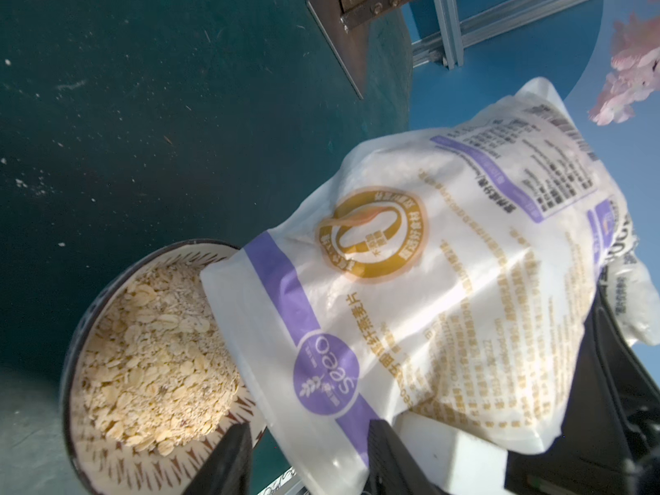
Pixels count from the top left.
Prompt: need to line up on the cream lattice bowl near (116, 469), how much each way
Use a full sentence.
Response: To point right at the cream lattice bowl, I need to shift 81 mm to the left and 33 mm down.

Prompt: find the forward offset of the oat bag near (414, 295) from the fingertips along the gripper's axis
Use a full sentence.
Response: Along the tool axis, the oat bag near (414, 295) sits beyond the tool tip by 24 mm.

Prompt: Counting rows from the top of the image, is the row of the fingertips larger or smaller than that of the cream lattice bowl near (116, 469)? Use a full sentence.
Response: The row number is smaller for the fingertips.

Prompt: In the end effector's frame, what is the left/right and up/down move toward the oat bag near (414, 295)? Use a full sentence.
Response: Aligning the claw with the oat bag near (414, 295) in gripper coordinates takes 38 mm to the right and 33 mm up.

